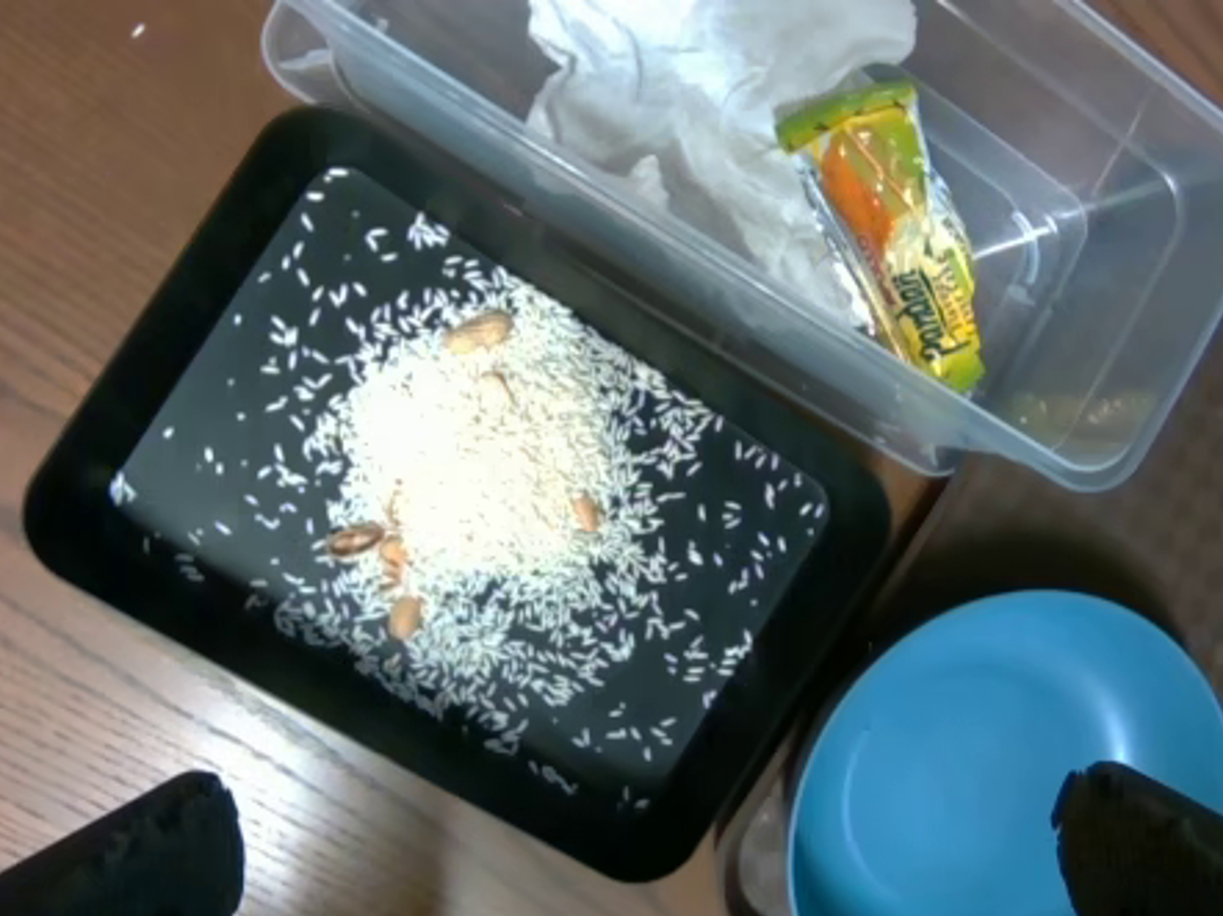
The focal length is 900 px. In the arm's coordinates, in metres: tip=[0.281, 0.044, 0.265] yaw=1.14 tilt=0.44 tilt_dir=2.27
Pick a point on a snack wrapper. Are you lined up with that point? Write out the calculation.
Snack wrapper: pixel (853, 139)
Where the gripper would land: (504, 545)
Gap right in the image ≈ 0.124 m
Gap up in the image ≈ 0.154 m
Image right, in the arm's axes = (cos(yaw), sin(yaw)) = (cos(1.14), sin(1.14)) = (0.418, 0.909)
Image up, in the arm's axes = (-sin(yaw), cos(yaw)) = (-0.909, 0.418)
Move = gap right · image right + gap up · image up = 0.124 · (0.418, 0.909) + 0.154 · (-0.909, 0.418) = (-0.088, 0.177) m
Goal = tip + move = (0.281, 0.044) + (-0.088, 0.177) = (0.193, 0.221) m
Distance to move = √((-0.088)² + 0.177²) = 0.198 m
Lined up (within 0.02 m)? 0.198 ≥ 0.02, so no
